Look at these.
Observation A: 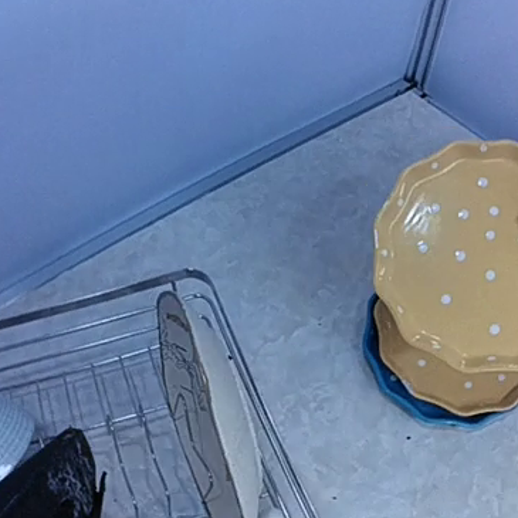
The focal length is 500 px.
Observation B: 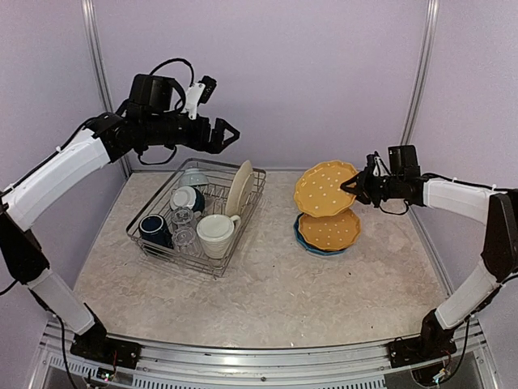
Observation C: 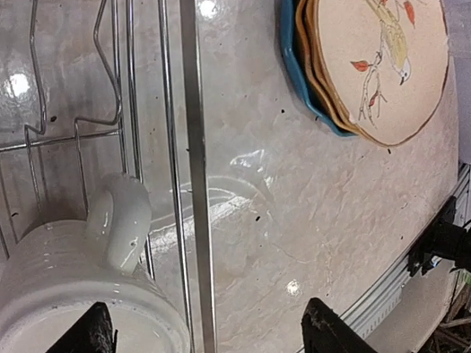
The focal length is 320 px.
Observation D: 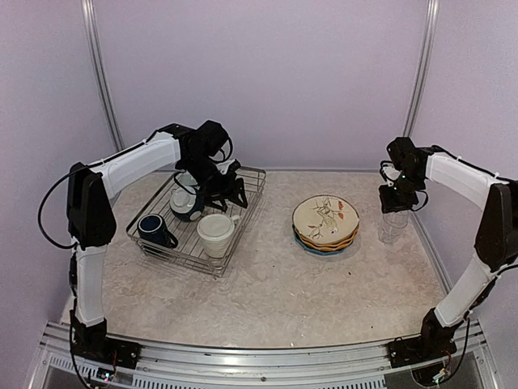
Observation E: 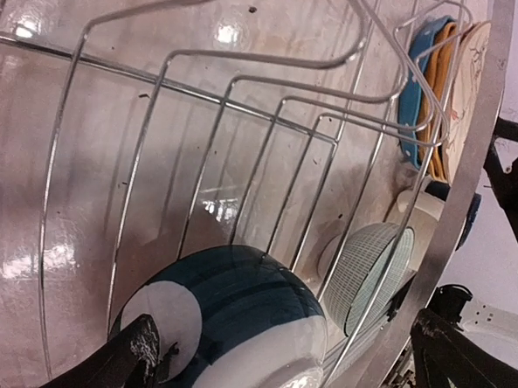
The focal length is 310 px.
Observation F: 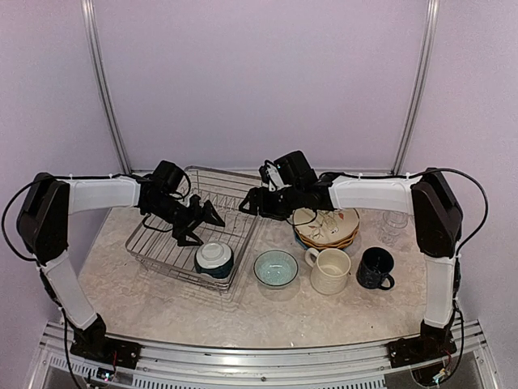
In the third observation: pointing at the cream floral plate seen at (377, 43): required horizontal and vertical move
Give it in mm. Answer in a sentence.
Lining up the fingers on the cream floral plate seen at (377, 43) means moving them 154 millimeters right and 75 millimeters up.

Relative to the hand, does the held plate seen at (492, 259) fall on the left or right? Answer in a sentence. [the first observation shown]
To line up with the held plate seen at (492, 259), the gripper must shift right.

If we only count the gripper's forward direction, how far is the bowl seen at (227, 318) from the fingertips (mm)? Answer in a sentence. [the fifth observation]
Moving straight along its axis, the tool tip reaches the level of the bowl seen at (227, 318) after 5 millimeters.

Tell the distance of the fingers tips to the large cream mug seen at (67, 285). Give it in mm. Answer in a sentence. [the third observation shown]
The distance separating the large cream mug seen at (67, 285) from the fingertips is 56 millimeters.

